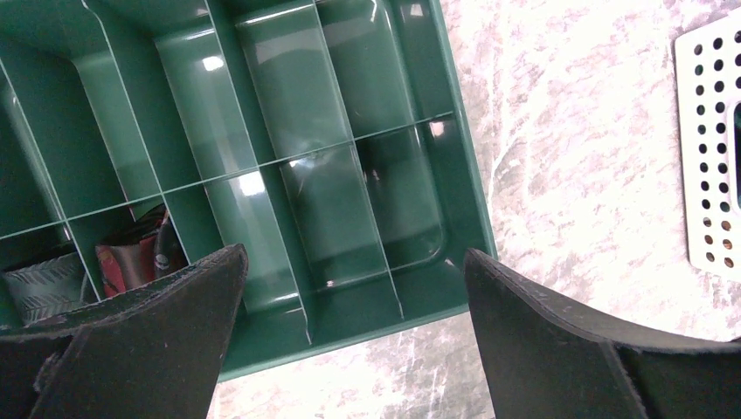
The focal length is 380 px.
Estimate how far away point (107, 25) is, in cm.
21.2
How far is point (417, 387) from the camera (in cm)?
32.9
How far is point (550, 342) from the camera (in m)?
0.08
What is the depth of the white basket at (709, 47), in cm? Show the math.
Real size ≈ 18.9 cm
Edges: (707, 24), (707, 271)
Size in the image = 271 - 24 = 247 px
Depth = focal length · real size / size in the image = 380 · 18.9 / 247 = 29.1 cm
